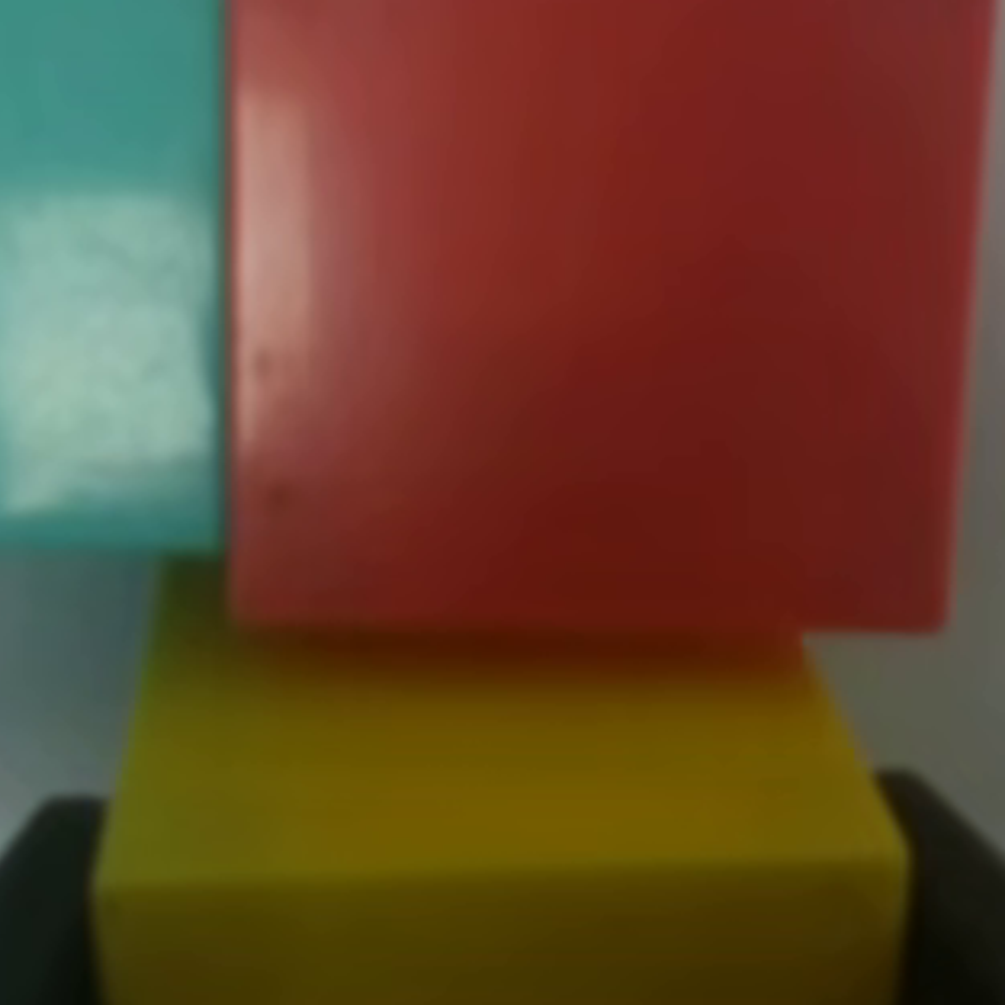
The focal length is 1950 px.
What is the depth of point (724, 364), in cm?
10.6
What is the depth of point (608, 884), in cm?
10.2
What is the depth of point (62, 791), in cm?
15.1
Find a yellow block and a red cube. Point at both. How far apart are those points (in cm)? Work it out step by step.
Yellow block: at (425, 910), depth ~ 10.2 cm
Red cube: at (608, 181), depth ~ 10.4 cm
Gap across the image ~ 3.9 cm
Depth gap = 10.4 - 10.2 = 0.2 cm
Distance = sqrt(gap across the image**2 + depth gap**2) = sqrt(3.9**2 + 0.2**2) = 3.9 cm
